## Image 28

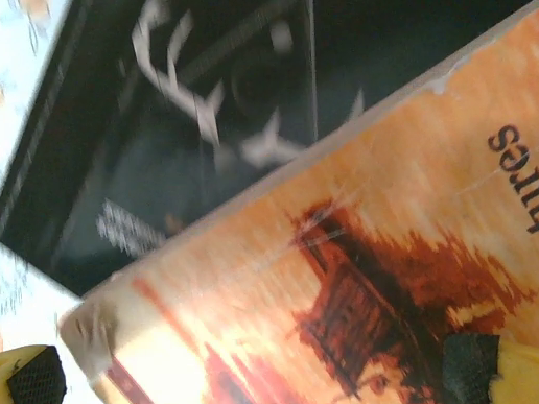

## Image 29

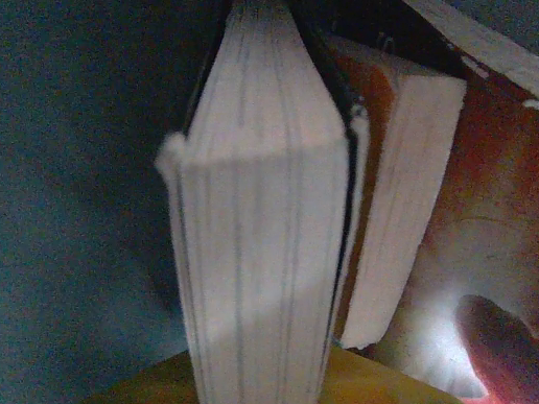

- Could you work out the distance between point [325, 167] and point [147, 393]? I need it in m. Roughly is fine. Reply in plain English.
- Straight line: 0.05m.
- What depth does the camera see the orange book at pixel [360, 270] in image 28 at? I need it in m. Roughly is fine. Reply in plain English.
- The depth is 0.09m.
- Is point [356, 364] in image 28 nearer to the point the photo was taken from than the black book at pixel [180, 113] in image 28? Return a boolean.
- true
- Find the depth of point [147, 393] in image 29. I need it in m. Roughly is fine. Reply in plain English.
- The camera is 0.07m from point [147, 393] in image 29.
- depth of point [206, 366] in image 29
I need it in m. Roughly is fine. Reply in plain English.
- Depth: 0.05m.
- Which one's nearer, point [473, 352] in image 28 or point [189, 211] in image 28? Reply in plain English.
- I'd say point [473, 352] in image 28.
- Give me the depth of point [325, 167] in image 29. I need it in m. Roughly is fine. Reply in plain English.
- That's 0.04m.
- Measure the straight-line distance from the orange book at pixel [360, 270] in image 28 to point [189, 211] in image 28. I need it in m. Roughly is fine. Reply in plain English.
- I get 0.06m.
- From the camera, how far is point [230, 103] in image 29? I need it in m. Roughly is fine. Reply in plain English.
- Looks like 0.05m.
